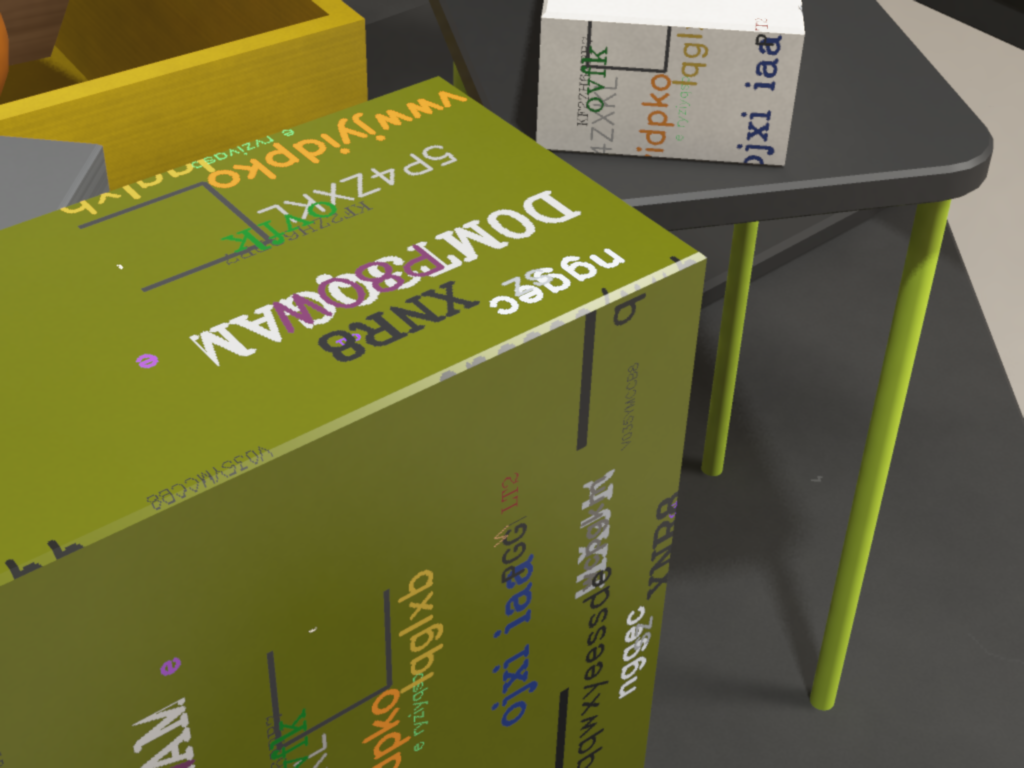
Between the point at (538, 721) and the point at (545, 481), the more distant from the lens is the point at (538, 721).
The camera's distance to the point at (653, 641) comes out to 26.1 cm.
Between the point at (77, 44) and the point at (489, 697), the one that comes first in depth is the point at (489, 697).
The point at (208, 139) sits 43.7 cm from the camera.
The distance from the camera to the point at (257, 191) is 22.3 cm.
